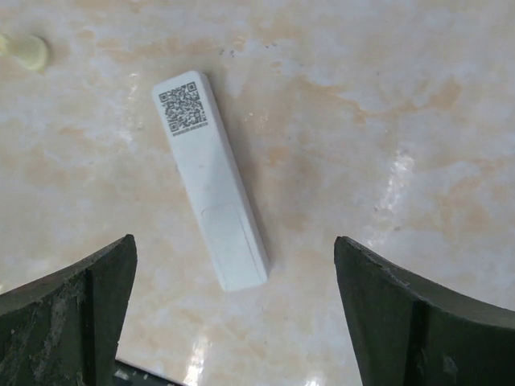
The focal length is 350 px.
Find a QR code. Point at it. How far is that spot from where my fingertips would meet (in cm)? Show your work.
Where the fingertips would meet: pixel (234, 243), depth ~ 14.9 cm
QR code: pixel (180, 100), depth ~ 22.5 cm
Forward = object depth - fingertip depth = 22.5 - 14.9 = 7.6 cm
Right of the fingertips ~ -3.7 cm
Down from the fingertips ~ -8.2 cm
Distance = sqrt(forward**2 + right**2 + down**2) = sqrt(7.6**2 + (-3.7)**2 + (-8.2)**2) = 11.8 cm
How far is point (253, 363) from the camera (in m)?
0.277
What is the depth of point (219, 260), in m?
0.242
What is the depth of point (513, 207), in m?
0.222
